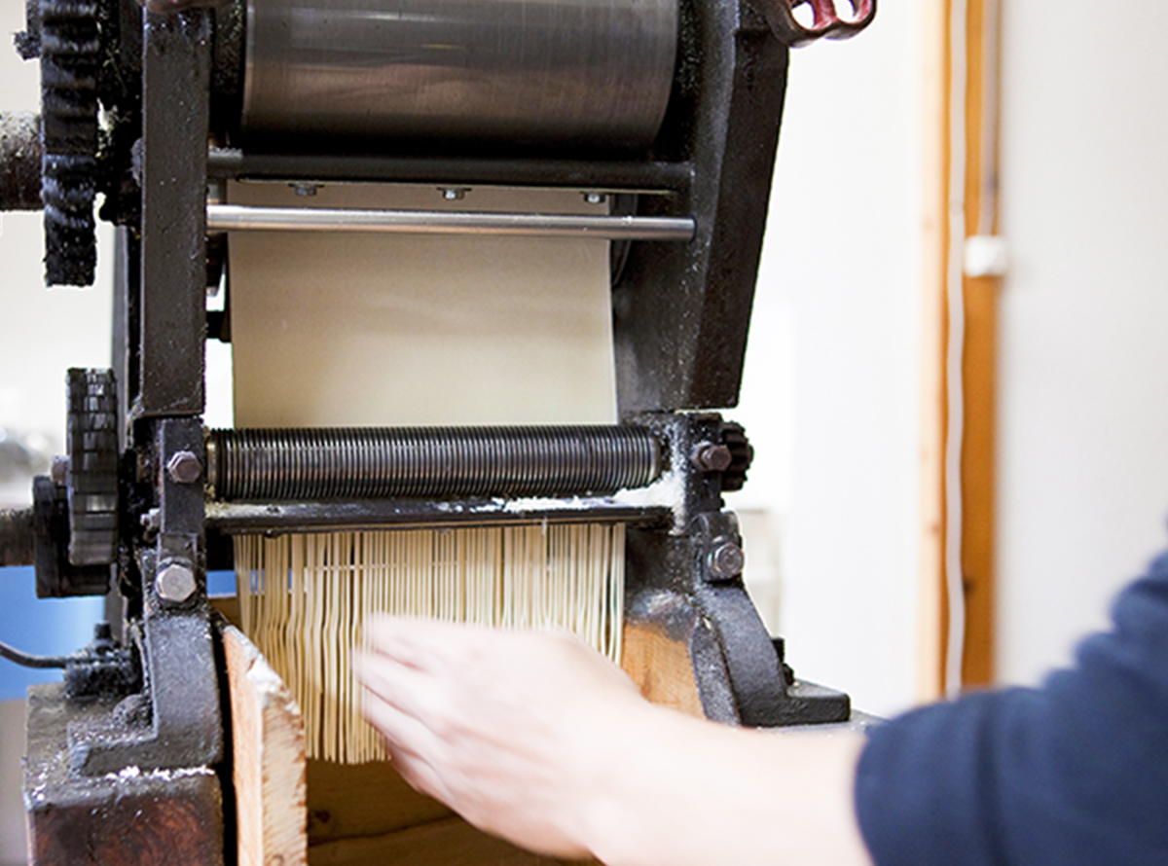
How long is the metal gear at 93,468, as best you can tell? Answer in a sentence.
It comes to about 10.7 cm.
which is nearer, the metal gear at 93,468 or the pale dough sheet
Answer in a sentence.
The metal gear is nearer the lens.
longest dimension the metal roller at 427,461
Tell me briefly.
Looks like 26.7 cm.
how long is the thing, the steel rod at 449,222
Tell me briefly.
close to 28.7 cm
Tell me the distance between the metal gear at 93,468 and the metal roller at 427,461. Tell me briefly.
Looks like 19.2 cm.
